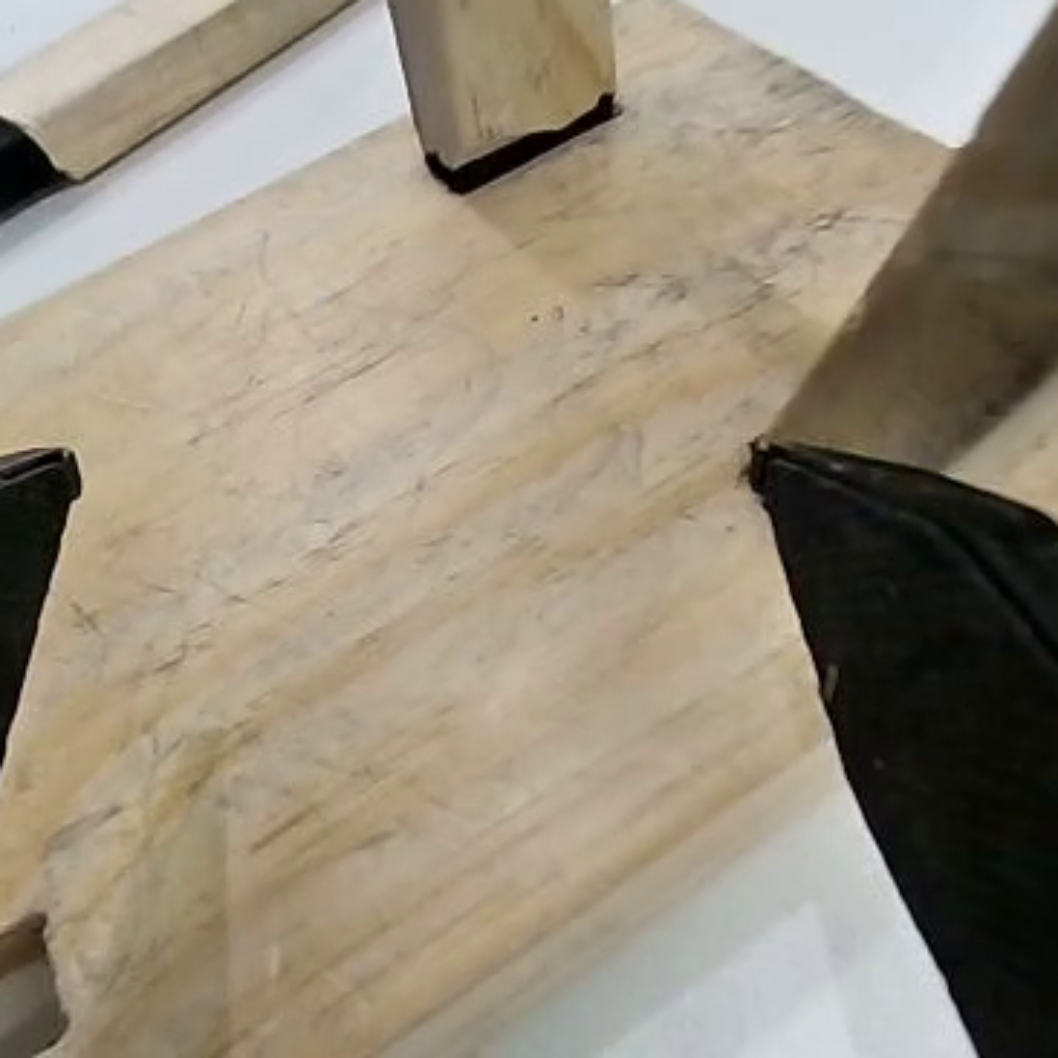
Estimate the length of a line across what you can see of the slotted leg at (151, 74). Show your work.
Real size ≈ 3.2 cm
Edge pixels: (113, 10), (178, 120)
Size in pixels = √((178 - 113)² + (120 - 10)²) = 128 px
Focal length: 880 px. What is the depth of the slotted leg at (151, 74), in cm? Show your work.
Depth = focal length × real size / size in pixels = 880 × 3.2 / 128 = 22.0 cm
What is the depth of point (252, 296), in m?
0.168
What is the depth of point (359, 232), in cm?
17.4
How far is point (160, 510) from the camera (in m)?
0.141
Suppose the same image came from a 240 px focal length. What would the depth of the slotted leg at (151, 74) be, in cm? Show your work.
Depth = focal length × real size / size in pixels = 240 × 3.2 / 128 = 6.0 cm
